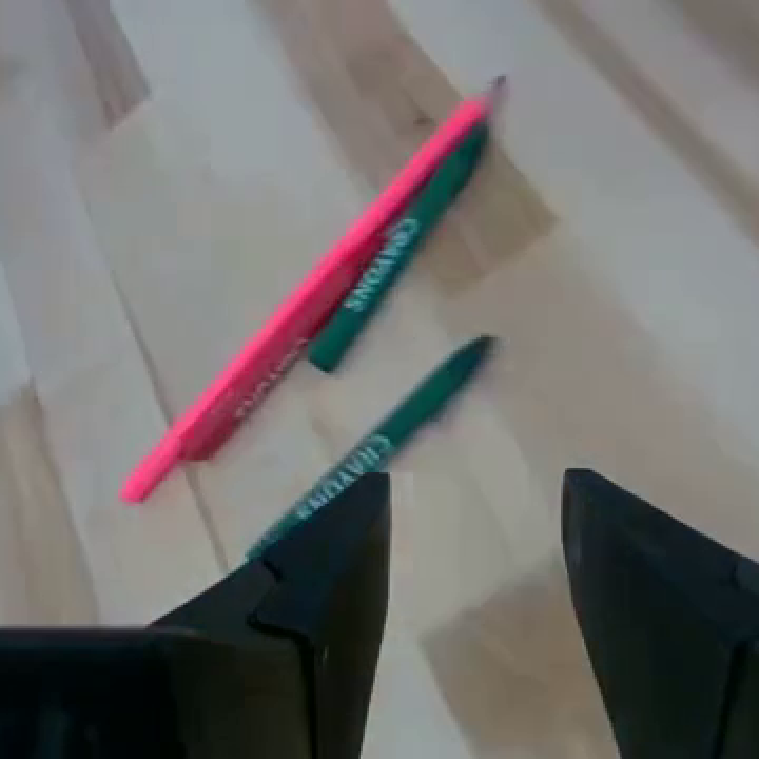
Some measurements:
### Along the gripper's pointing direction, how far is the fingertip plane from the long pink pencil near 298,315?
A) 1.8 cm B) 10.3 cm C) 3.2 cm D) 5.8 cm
B

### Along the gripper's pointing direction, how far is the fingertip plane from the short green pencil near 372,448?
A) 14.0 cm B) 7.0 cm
B

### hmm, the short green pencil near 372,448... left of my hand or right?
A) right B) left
B

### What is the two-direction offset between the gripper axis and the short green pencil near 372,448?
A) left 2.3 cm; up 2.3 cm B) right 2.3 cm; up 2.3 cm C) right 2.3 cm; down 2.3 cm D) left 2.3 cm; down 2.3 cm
D

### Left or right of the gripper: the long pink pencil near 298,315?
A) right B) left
B

